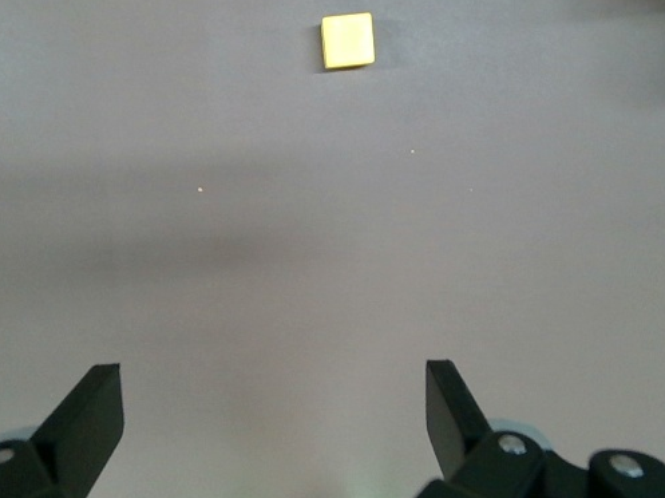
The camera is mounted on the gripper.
### Should the gripper go up or down in the onboard camera view so it's aimed squarely at the yellow block?
up

### How far laterally do the gripper fingers have to travel to be aligned with the yellow block?
right: 54 mm

### What is the forward (approach-axis) distance from the jaw tips to the yellow block?
about 374 mm

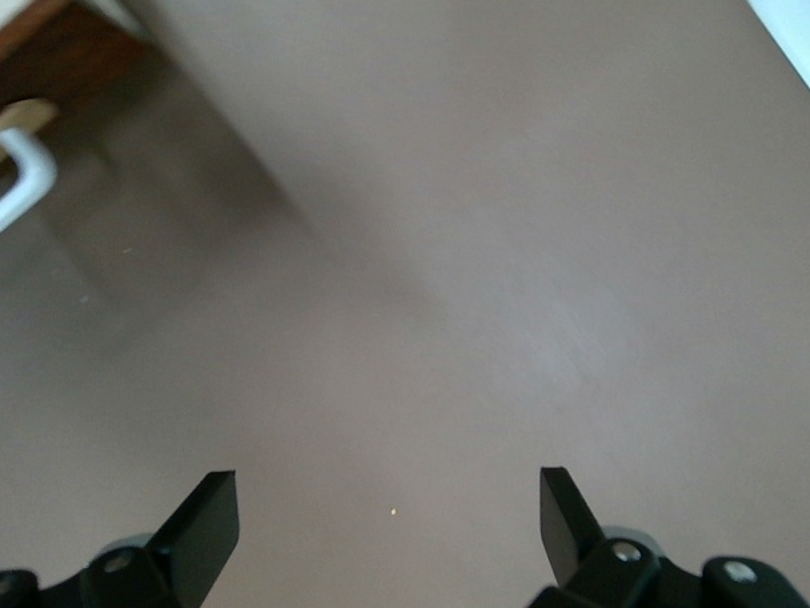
### Should the gripper go up or down in the onboard camera view so it's aimed squarely at the white handle?
up

### How far laterally do the gripper fingers have to travel to be aligned with the white handle?
left: 240 mm

### What is the forward (approach-axis) distance from the jaw tips to the white handle?
about 187 mm

